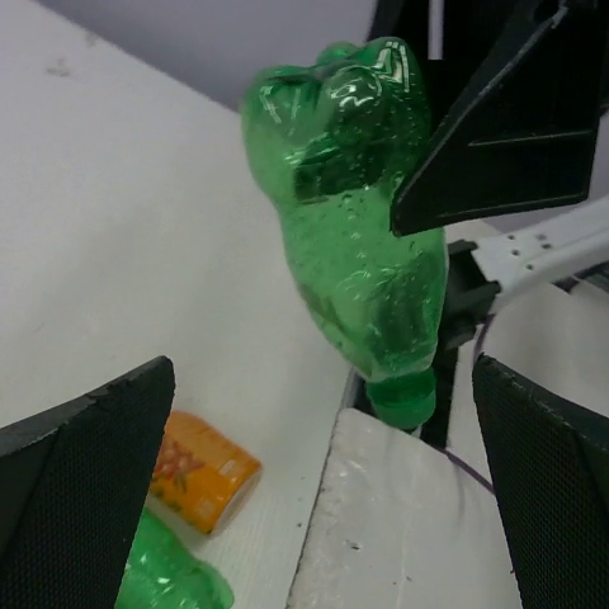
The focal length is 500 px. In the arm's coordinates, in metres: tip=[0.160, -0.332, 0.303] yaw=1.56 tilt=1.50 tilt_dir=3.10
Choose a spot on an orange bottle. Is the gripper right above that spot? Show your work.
Orange bottle: at (204, 476)
Spot straight below the gripper: (177, 553)
Error right in the image ≈ 0.006 m
Error up in the image ≈ 0.045 m
Image right, in the arm's axes = (cos(yaw), sin(yaw)) = (cos(1.56), sin(1.56)) = (0.011, 1.000)
Image up, in the arm's axes = (-sin(yaw), cos(yaw)) = (-1.000, 0.011)
Move = error right · image right + error up · image up = 0.006 · (0.011, 1.000) + 0.045 · (-1.000, 0.011) = (-0.045, 0.006) m
Goal = tip + move = (0.160, -0.332) + (-0.045, 0.006) = (0.115, -0.326) m
Distance to move = √((-0.045)² + 0.006²) = 0.045 m
Lined up (within 0.02 m)? 0.045 ≥ 0.02, so no
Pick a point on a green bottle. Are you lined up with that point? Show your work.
Green bottle: at (338, 127)
Spot straight below the gripper: (177, 553)
Error right in the image ≈ -0.015 m (measured in the arm's xy plane; from this camera angle, the point appears right of the landing spot)
Error up in the image ≈ 0.058 m
Image right, in the arm's axes = (cos(yaw), sin(yaw)) = (cos(1.56), sin(1.56)) = (0.011, 1.000)
Image up, in the arm's axes = (-sin(yaw), cos(yaw)) = (-1.000, 0.011)
Move = error right · image right + error up · image up = -0.015 · (0.011, 1.000) + 0.058 · (-1.000, 0.011) = (-0.058, -0.014) m
Goal = tip + move = (0.160, -0.332) + (-0.058, -0.014) = (0.102, -0.346) m
Distance to move = √((-0.058)² + (-0.014)²) = 0.060 m
Lined up (within 0.02 m)? 0.060 ≥ 0.02, so no
